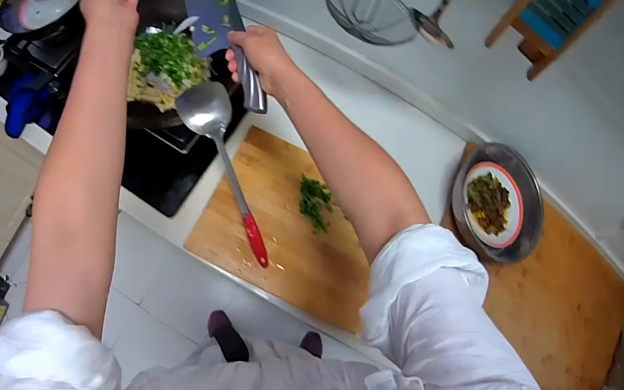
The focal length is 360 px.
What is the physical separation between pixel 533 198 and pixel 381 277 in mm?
738

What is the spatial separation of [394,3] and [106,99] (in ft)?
1.381

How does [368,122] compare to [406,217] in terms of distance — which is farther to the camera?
[368,122]

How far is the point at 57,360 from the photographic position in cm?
15.7

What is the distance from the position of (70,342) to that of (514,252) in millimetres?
910

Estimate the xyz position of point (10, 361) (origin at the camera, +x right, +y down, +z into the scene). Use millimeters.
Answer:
(-175, 107, 141)

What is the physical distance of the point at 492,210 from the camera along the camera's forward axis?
32.05 inches

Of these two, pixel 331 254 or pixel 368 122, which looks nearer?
pixel 331 254

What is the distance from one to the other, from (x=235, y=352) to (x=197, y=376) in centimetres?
15.4

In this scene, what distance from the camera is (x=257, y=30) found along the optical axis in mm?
429

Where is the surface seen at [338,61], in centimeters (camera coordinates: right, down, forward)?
(7.8, -33.6, 87.2)

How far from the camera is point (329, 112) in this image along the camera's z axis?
395 millimetres

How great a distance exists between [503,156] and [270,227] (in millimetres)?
593

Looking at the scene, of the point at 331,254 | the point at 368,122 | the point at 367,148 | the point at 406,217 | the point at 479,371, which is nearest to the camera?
the point at 479,371

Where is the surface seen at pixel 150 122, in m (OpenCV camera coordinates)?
(-0.323, -0.148, 0.660)

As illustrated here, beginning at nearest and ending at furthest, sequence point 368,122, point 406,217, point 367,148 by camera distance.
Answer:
point 406,217 < point 367,148 < point 368,122

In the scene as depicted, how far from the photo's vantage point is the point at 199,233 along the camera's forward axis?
0.681 meters

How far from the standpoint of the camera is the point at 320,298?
0.695 m

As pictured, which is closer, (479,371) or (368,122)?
(479,371)

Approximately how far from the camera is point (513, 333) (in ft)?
2.550

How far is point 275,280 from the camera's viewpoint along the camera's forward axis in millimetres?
691

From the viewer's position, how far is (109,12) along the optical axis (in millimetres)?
291

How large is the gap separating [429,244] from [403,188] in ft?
0.250
